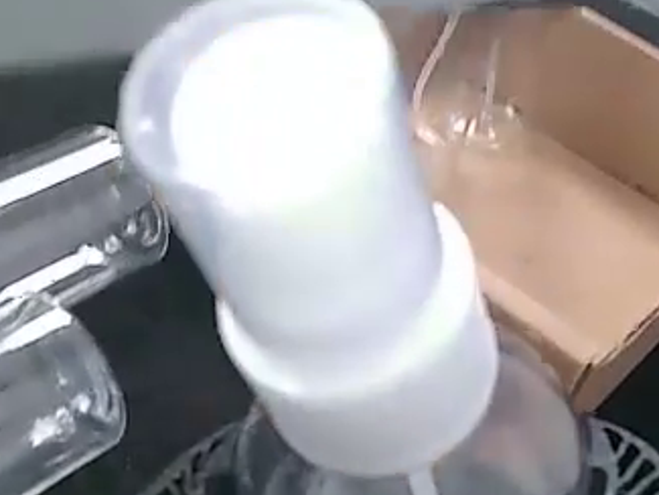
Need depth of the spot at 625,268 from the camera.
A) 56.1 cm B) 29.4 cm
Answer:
B) 29.4 cm
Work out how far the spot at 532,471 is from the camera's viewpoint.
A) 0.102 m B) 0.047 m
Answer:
A) 0.102 m
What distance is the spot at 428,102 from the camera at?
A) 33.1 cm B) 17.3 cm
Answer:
A) 33.1 cm
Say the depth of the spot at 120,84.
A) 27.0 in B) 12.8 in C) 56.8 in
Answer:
B) 12.8 in
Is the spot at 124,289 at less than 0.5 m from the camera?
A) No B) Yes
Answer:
B) Yes
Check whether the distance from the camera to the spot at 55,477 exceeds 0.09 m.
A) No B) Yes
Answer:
B) Yes
